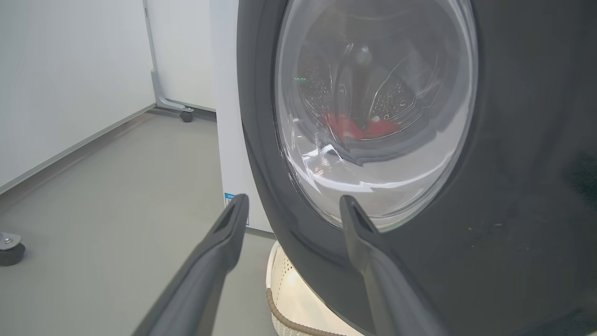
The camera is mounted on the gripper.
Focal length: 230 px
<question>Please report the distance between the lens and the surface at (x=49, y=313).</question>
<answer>Roughly 39.1 cm.</answer>
